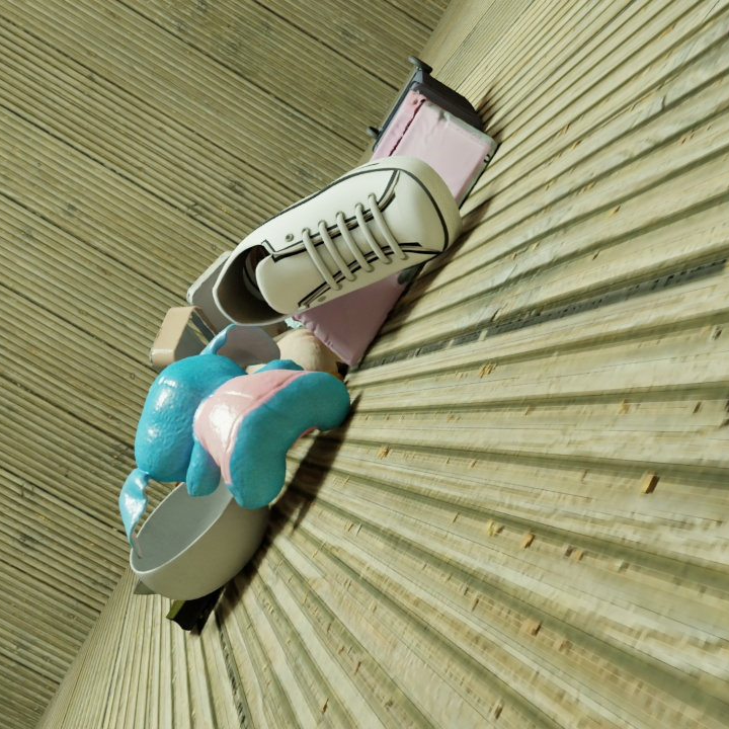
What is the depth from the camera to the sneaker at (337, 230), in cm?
74.9
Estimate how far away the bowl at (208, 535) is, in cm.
81.6
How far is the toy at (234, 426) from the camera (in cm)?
76.7
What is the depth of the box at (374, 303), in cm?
84.0
